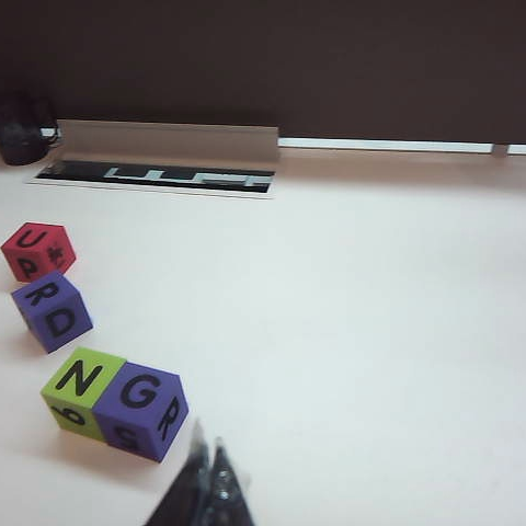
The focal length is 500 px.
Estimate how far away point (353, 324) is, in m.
0.494
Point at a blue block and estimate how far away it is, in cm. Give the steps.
Pixel: (50, 306)
Opposite edges: (37, 280), (70, 340)
Size in pixels = √((70 − 37)² + (340 − 280)²) = 68 px
True size ≈ 6.8 cm
Depth = focal length × true size / size in pixels = 500 × 6.8 / 68 = 50.0 cm
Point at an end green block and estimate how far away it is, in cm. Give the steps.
Pixel: (78, 384)
Opposite edges: (69, 430), (90, 349)
Size in pixels = √((90 − 69)² + (430 − 349)²) = 84 px
True size ≈ 6.8 cm
Depth = focal length × true size / size in pixels = 500 × 6.8 / 84 = 40.5 cm
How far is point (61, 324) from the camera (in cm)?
49.1
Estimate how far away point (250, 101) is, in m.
0.752
